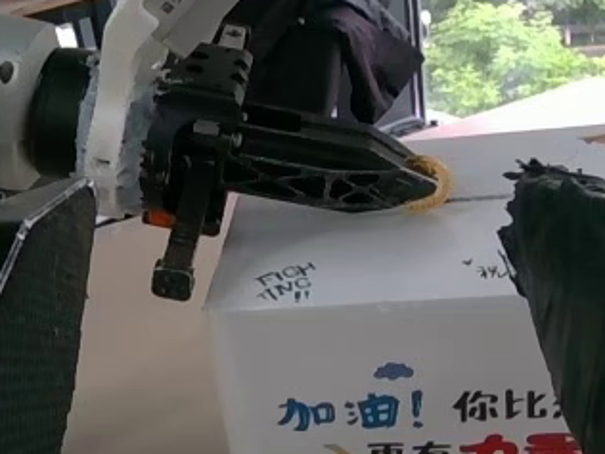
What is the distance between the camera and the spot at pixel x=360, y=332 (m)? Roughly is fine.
Approx. 0.23 m.
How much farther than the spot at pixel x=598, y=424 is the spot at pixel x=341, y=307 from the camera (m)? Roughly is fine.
Approx. 0.14 m.
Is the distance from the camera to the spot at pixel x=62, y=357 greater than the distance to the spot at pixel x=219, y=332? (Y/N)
N.
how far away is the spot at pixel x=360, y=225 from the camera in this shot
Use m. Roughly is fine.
Approx. 0.25 m.
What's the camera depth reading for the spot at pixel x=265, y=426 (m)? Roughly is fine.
Approx. 0.25 m.
